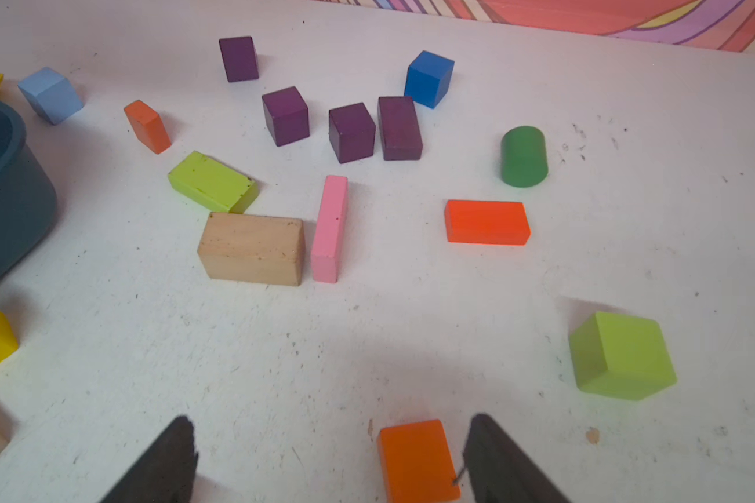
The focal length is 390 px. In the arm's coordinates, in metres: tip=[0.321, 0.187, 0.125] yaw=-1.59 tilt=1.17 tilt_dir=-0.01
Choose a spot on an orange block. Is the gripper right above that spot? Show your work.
Orange block: pixel (416, 461)
Where the gripper would land: (332, 502)
Offset right in the picture ≈ 0.038 m
Offset up in the picture ≈ 0.013 m
Picture right, in the arm's axes = (cos(yaw), sin(yaw)) = (cos(-1.59), sin(-1.59)) = (-0.019, -1.000)
Picture up, in the arm's axes = (-sin(yaw), cos(yaw)) = (1.000, -0.019)
Move = offset right * picture right + offset up * picture up = 0.038 * (-0.019, -1.000) + 0.013 * (1.000, -0.019) = (0.012, -0.038) m
Target = tip + move = (0.321, 0.187) + (0.012, -0.038) = (0.333, 0.149) m
Distance to move = sqrt(0.012^2 + (-0.038)^2) = 0.040 m
Lined up (within 0.02 m)? 0.040 >= 0.02, so no
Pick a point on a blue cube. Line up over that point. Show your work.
Blue cube: pixel (429, 79)
Where the gripper would land: (332, 502)
Offset right in the picture ≈ 0.082 m
Offset up in the picture ≈ 0.278 m
Picture right, in the arm's axes = (cos(yaw), sin(yaw)) = (cos(-1.59), sin(-1.59)) = (-0.019, -1.000)
Picture up, in the arm's axes = (-sin(yaw), cos(yaw)) = (1.000, -0.019)
Move = offset right * picture right + offset up * picture up = 0.082 * (-0.019, -1.000) + 0.278 * (1.000, -0.019) = (0.276, -0.087) m
Target = tip + move = (0.321, 0.187) + (0.276, -0.087) = (0.597, 0.100) m
Distance to move = sqrt(0.276^2 + (-0.087)^2) = 0.289 m
Lined up before moving (within 0.02 m)? 0.289 >= 0.02, so no
